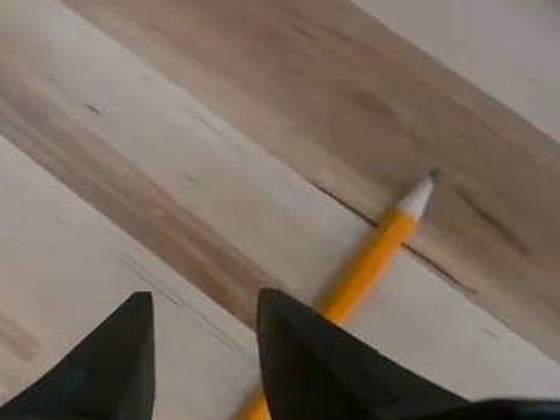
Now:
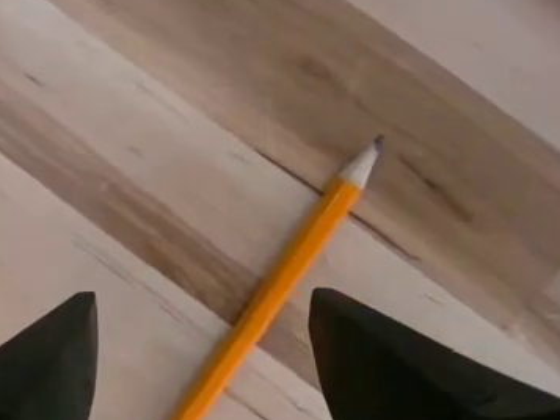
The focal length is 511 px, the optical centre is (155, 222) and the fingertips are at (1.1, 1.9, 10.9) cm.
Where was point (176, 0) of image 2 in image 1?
[234, 36]
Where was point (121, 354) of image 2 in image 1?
[176, 380]
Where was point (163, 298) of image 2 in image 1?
[215, 325]
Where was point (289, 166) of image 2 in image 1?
[342, 197]
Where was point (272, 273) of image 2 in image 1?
[326, 302]
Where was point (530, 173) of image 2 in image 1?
out of view
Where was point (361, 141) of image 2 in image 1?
[416, 174]
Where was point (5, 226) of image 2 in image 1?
[62, 251]
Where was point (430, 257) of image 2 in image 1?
[487, 291]
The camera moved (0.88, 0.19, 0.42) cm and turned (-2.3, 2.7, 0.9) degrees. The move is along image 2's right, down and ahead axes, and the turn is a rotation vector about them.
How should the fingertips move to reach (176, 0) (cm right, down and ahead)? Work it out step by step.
In image 1: (234, 36)
Lens distortion: small
Without the rotation = (234, 36) rotated by (2.3, -2.7, -0.9) degrees = (207, 13)
Shift in x = 207 − 176 = 31 px
Pixels from centre = 207 − 155 = 52 px
Depth = (focal length × move right − pixels from centre × move ahead) ÷ shift = (511 × 0.88 − 52 × 0.42) ÷ 31 = (449.68 − 21.84) ÷ 31 = 427.84 ÷ 31 = 13.8 cm
Right of the camera = (x − centre x) × depth ÷ focal length = (176 − 155) × 13.8 ÷ 511 = 0.6 cm
Down from the camera = (y − centre y) × depth ÷ focal length = (0 − 222) × 13.8 ÷ 511 = -6.0 cm
Offset = (right, down, depth) − fingertips = (0.6, -6.0, 13.8) − (1.1, 1.9, 10.9) = (-0.5, -7.9, 2.9) cm
Is that point where the fingertips would close? no
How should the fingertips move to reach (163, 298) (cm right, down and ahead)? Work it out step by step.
In image 1: (215, 325)
Lens distortion: small
Without the rotation = (215, 325) rotated by (2.3, -2.7, -0.9) degrees = (192, 303)
Shift in x = 192 − 163 = 29 px
Pixels from centre = 192 − 155 = 37 px
Depth = (focal length × move right − pixels from centre × move ahead) ÷ shift = (511 × 0.88 − 37 × 0.42) ÷ 29 = (449.68 − 15.54) ÷ 29 = 434.14 ÷ 29 = 15.0 cm
Right of the camera = (x − centre x) × depth ÷ focal length = (163 − 155) × 15.0 ÷ 511 = 0.2 cm
Down from the camera = (y − centre y) × depth ÷ focal length = (298 − 222) × 15.0 ÷ 511 = 2.2 cm
Offset = (right, down, depth) − fingertips = (0.2, 2.2, 15.0) − (1.1, 1.9, 10.9) = (-0.9, 0.3, 4.1) cm
Is that point where the fingertips would close? no
